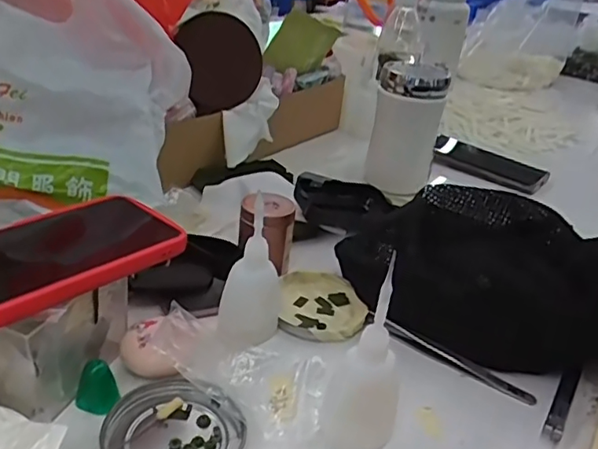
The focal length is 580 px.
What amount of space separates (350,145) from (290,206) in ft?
1.152

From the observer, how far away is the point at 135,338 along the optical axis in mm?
373

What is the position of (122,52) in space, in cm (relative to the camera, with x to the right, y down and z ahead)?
(-15.4, -15.1, 50.4)

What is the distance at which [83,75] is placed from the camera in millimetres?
484

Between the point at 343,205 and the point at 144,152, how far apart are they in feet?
0.675

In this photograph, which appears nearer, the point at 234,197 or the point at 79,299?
the point at 79,299

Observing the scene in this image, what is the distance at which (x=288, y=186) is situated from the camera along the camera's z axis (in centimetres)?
62.4

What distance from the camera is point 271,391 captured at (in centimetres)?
37.3

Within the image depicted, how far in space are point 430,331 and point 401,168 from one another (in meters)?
0.336

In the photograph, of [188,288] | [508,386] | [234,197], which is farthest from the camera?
[234,197]

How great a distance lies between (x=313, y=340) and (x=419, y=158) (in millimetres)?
357

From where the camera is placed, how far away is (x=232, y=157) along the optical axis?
25.34 inches

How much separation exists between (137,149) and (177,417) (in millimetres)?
248

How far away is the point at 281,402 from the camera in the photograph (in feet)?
1.199

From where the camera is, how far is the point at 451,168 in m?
0.777

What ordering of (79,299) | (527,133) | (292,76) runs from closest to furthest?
(79,299) < (292,76) < (527,133)

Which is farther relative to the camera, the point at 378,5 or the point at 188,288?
the point at 378,5

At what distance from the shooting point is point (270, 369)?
388mm

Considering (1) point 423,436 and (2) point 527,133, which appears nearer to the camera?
(1) point 423,436

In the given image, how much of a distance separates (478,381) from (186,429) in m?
0.203

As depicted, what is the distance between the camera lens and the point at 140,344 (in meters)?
0.370

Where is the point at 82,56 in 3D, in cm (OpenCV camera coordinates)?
(-18.2, -14.1, 48.3)

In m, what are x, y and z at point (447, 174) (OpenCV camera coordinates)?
(0.201, -0.068, 0.780)
